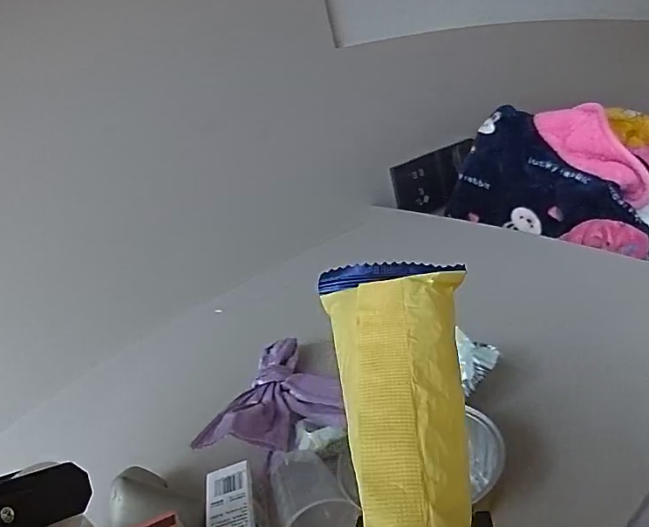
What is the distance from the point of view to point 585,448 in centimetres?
25.2

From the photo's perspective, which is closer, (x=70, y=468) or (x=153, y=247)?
(x=70, y=468)

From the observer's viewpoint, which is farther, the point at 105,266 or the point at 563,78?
the point at 563,78

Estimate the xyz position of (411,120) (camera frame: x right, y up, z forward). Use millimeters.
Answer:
(112, 201, 723)

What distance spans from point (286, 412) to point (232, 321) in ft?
0.656

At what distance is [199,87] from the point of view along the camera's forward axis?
545 mm

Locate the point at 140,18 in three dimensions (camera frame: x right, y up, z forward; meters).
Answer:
(-0.195, 0.259, 0.489)

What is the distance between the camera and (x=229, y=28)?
1.798 feet

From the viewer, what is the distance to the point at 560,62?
2.954 ft

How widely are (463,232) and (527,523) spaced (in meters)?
0.373

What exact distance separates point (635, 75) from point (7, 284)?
4.263ft

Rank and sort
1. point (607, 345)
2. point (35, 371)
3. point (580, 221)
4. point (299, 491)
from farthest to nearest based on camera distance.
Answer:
point (580, 221) → point (35, 371) → point (607, 345) → point (299, 491)

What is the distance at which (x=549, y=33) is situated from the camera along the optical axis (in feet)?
2.838

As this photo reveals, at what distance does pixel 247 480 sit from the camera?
268 millimetres

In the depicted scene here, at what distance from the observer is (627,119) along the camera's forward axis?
803mm

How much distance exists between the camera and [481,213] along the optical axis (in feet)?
2.282

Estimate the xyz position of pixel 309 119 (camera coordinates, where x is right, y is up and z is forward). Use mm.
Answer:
(-23, 175, 633)

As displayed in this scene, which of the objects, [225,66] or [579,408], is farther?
[225,66]

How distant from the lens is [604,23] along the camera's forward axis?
0.972 meters

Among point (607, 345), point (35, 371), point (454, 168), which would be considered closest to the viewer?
point (607, 345)

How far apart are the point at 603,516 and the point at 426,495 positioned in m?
0.182

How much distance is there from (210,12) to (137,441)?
0.432 meters

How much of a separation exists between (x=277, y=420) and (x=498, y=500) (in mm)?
141
